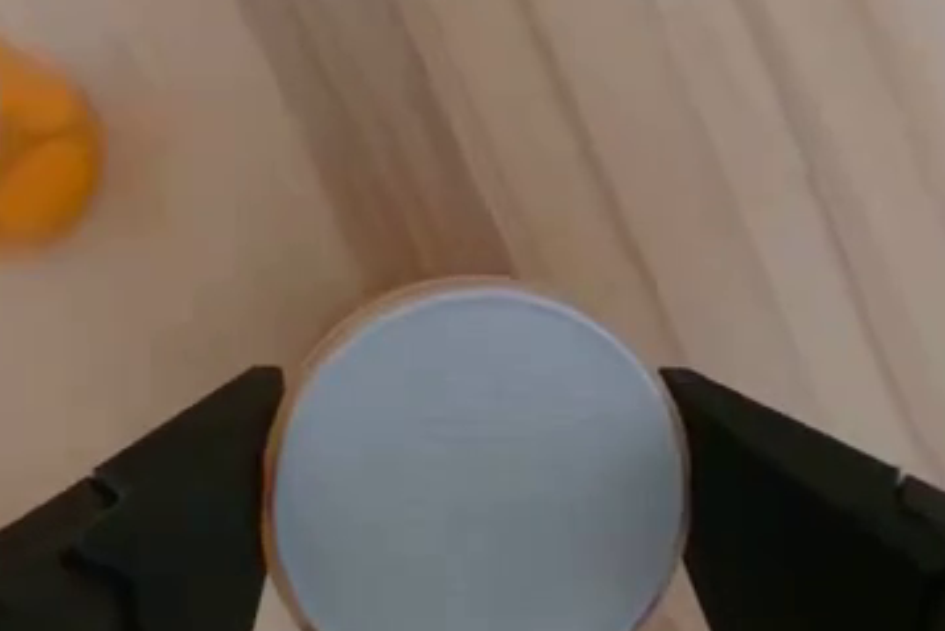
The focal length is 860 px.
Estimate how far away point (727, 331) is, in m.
0.177
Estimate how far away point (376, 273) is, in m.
0.170
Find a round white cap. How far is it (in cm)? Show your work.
Location: (476, 500)
Edges: (273, 493), (684, 493)
Size in the image = 684 - 273 = 411 px
Real size ≈ 4.5 cm
Depth = focal length · real size / size in the image = 860 · 4.5 / 411 = 9.4 cm
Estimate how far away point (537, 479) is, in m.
0.091
